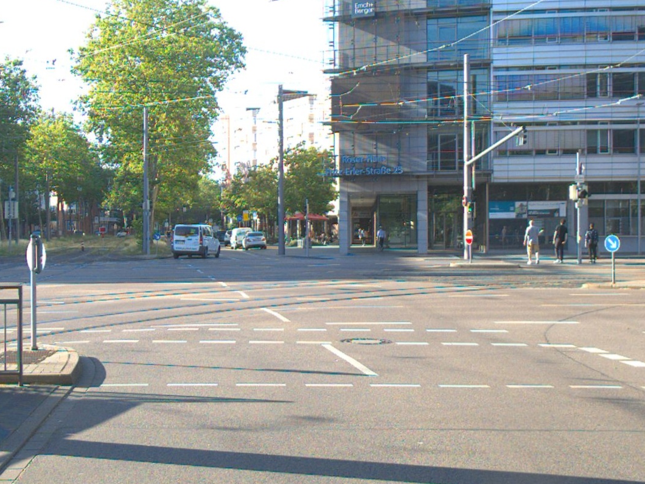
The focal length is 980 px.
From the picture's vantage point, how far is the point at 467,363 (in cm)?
1208

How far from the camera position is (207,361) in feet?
39.0

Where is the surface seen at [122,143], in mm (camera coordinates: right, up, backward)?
(-13677, 6356, -66215)

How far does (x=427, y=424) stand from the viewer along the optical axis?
8167 millimetres

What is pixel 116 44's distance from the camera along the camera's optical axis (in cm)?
6430

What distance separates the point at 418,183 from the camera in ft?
209

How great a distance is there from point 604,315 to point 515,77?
44331 millimetres

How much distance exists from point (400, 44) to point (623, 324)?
48238 mm

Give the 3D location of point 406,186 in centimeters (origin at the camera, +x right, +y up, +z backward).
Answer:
(537, 339, -6390)

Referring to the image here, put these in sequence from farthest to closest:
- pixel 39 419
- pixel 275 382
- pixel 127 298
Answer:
pixel 127 298
pixel 275 382
pixel 39 419

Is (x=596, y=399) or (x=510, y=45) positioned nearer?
(x=596, y=399)

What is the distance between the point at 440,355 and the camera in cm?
1275

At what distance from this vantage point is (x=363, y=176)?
212 feet

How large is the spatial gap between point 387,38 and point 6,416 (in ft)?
191

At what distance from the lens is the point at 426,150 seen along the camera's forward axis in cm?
6361

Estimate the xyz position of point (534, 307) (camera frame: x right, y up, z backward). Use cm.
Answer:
(426, -126, -2026)

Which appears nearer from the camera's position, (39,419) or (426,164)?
(39,419)

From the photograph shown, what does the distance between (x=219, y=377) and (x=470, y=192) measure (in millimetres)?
49949

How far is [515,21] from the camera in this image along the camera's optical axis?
2416 inches

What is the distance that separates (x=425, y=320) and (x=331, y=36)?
159 feet

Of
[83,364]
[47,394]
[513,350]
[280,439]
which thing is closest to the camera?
[280,439]

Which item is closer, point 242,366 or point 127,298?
point 242,366

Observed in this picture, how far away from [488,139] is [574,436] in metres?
56.3
